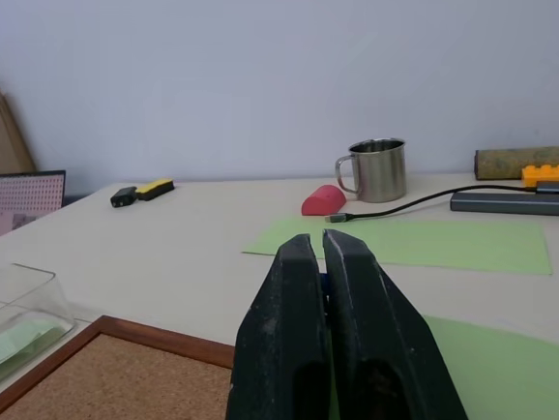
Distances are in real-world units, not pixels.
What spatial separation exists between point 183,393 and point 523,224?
363 millimetres

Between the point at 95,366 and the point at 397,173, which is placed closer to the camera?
the point at 95,366

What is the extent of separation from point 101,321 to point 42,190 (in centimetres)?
71.6

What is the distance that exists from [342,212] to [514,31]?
1.004ft

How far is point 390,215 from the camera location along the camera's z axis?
46.4 centimetres

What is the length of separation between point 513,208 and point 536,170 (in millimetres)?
86

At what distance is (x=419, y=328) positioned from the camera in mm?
66

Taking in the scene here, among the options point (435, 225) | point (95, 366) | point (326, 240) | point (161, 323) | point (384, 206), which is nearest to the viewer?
point (326, 240)

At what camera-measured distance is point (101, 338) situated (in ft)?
1.046

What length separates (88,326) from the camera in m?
0.337

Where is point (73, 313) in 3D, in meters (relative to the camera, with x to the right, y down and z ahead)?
(-0.207, 0.104, 0.381)

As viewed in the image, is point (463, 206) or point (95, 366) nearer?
point (95, 366)

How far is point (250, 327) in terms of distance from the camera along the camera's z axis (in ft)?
0.214

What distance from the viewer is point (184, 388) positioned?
24.7 centimetres

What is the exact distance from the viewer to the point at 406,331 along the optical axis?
6.4 cm

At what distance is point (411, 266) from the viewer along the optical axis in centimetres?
35.2

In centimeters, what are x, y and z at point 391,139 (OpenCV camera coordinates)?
(15.6, -9.8, 52.5)

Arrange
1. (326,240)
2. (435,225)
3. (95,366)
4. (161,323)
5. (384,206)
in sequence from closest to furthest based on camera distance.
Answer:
1. (326,240)
2. (95,366)
3. (161,323)
4. (435,225)
5. (384,206)

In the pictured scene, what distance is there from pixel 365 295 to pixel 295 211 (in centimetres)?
46.2

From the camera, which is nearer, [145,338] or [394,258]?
[145,338]

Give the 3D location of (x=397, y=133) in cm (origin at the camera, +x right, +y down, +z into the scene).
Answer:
(17.7, -11.5, 56.4)

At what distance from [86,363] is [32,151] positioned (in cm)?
90.6

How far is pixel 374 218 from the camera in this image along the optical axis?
46.6 centimetres
